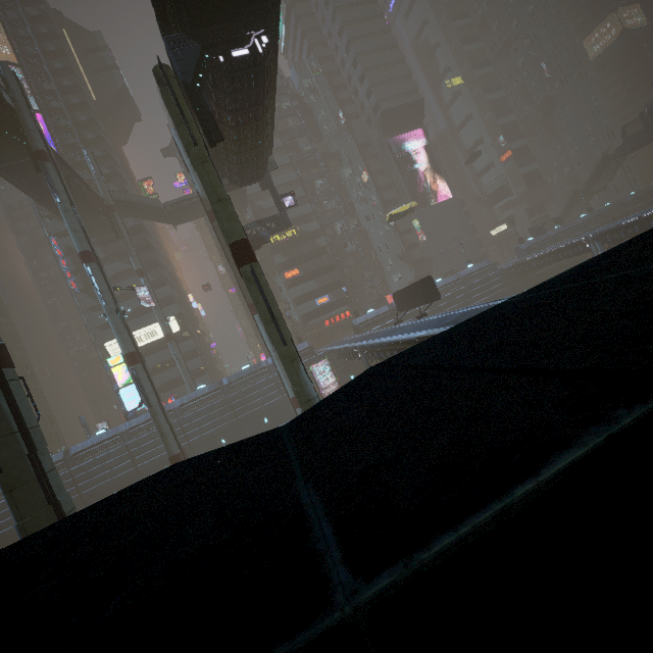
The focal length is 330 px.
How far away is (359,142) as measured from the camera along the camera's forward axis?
203 feet

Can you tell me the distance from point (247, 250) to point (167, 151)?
2374 inches

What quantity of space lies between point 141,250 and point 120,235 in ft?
33.8

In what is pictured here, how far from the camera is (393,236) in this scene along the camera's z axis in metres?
59.8

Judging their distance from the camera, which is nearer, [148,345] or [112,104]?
[148,345]

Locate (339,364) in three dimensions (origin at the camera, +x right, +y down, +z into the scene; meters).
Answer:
(1.66, 4.99, 42.59)

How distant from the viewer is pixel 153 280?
50.1m

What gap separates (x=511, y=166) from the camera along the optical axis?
239 feet

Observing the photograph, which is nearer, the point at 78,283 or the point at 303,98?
the point at 78,283

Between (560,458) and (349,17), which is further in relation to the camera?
(349,17)

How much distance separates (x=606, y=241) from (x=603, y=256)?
45.3 m

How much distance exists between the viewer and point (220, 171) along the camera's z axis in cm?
2583

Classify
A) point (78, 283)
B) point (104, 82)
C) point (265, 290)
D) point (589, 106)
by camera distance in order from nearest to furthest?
point (265, 290) → point (78, 283) → point (104, 82) → point (589, 106)

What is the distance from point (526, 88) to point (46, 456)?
10967cm

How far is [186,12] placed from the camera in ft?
45.8

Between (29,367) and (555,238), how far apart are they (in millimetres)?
89475

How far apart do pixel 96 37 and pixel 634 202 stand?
96244 millimetres

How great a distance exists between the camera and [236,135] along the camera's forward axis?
814 inches

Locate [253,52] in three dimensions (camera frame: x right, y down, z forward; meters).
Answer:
(-3.56, -13.37, 15.93)

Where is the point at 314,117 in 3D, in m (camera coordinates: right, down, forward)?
(-2.15, -38.30, 59.94)

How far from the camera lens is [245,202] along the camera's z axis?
167ft

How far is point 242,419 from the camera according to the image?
39594 millimetres

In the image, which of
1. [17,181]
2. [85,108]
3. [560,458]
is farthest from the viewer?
[85,108]
